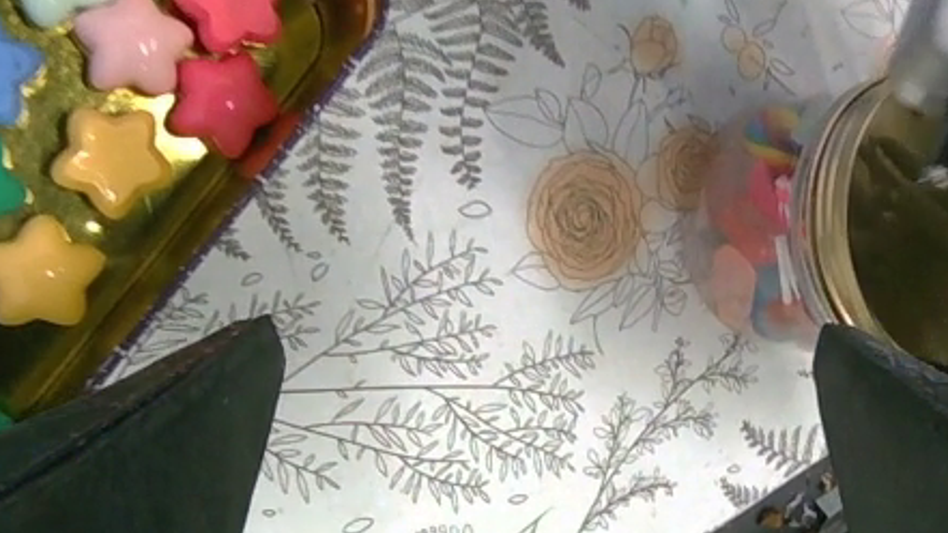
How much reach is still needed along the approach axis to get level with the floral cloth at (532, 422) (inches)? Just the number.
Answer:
1.9
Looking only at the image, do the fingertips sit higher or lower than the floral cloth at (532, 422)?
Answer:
Higher.
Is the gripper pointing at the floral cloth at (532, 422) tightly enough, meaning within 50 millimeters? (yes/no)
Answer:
No.
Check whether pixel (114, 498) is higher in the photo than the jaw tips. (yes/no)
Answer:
No.
